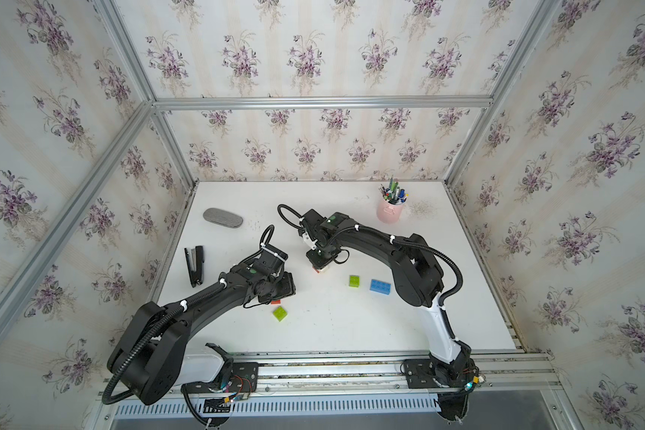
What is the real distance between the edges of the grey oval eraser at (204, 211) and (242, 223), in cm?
16.4
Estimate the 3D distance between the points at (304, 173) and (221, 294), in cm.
77.9
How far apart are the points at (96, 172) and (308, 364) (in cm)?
76.4
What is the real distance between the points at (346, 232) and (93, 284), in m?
0.68
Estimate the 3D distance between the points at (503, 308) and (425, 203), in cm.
45.8
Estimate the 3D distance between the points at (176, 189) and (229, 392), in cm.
79.0
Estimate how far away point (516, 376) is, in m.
0.76
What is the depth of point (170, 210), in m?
1.10
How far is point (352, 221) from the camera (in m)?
0.69
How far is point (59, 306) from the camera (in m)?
0.62
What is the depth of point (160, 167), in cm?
103.3
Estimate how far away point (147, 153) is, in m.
0.93
